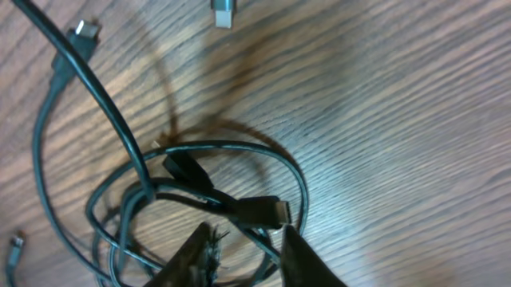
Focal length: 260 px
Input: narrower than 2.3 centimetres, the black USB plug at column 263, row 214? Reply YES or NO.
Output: YES
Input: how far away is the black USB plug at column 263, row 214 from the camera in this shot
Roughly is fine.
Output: 4 inches
